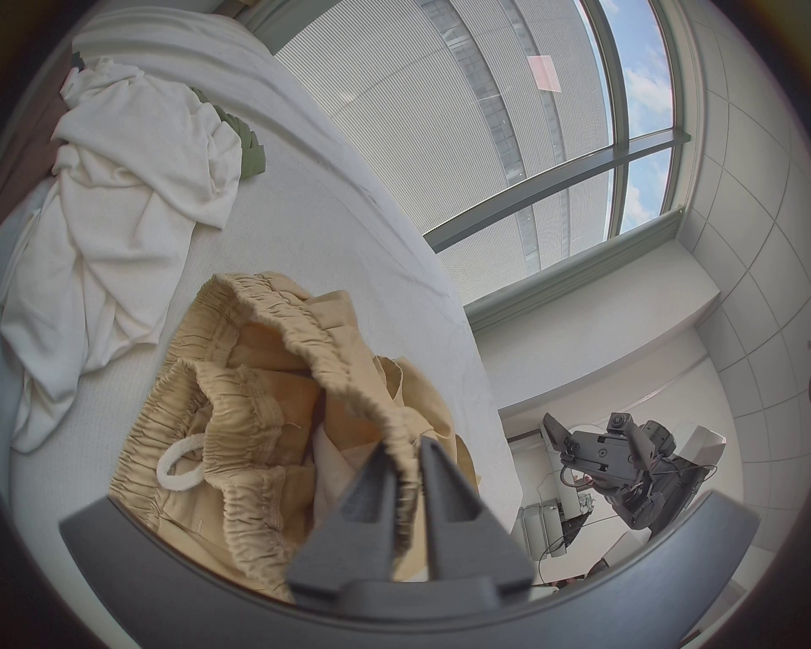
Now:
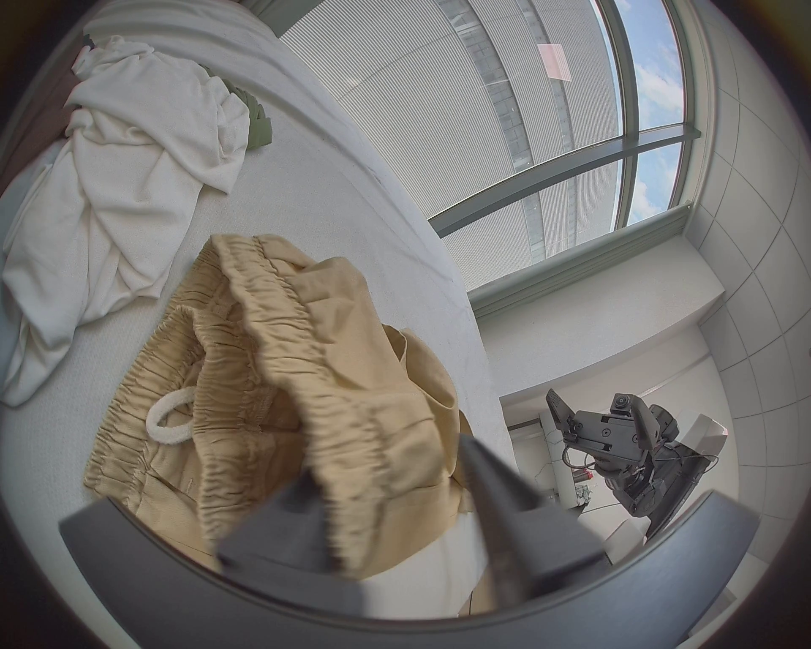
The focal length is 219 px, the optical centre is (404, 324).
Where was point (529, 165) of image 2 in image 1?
[521, 177]
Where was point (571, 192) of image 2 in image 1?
[563, 201]
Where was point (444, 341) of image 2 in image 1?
[442, 360]
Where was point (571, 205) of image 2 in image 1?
[564, 214]
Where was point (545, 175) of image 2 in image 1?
[538, 188]
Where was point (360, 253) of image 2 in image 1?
[356, 279]
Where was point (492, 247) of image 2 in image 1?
[488, 260]
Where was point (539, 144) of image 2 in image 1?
[530, 155]
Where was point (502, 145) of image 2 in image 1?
[495, 159]
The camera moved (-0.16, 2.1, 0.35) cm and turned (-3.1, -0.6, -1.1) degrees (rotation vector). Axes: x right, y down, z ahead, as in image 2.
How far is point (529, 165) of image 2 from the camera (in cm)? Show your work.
In image 1: (521, 177)
Lens distortion: too large to triangulate
Estimated depth ≈ 107.0 cm
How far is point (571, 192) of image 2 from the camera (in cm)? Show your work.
In image 1: (563, 201)
Lens distortion: too large to triangulate
Estimated depth ≈ 113.0 cm
